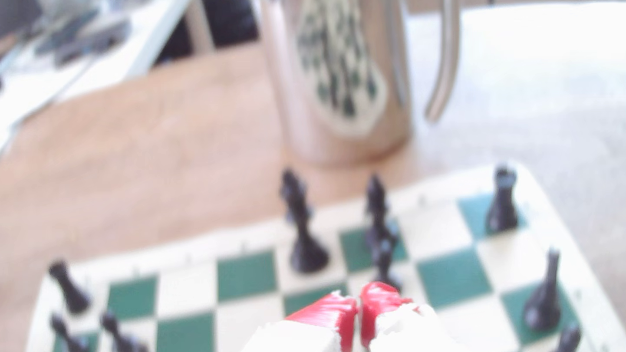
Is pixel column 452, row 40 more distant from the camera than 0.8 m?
No.
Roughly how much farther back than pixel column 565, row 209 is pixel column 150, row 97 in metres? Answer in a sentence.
In this image, pixel column 150, row 97 is behind pixel column 565, row 209 by roughly 0.236 m.
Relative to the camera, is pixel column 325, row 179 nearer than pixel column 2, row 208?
Yes.
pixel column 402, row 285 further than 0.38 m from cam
No.
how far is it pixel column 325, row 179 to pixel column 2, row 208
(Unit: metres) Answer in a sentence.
From pixel column 325, row 179 to pixel column 2, row 208 it is 0.304 m.
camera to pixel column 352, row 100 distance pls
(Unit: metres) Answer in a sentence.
The distance between the lens and pixel column 352, row 100 is 0.349 m.
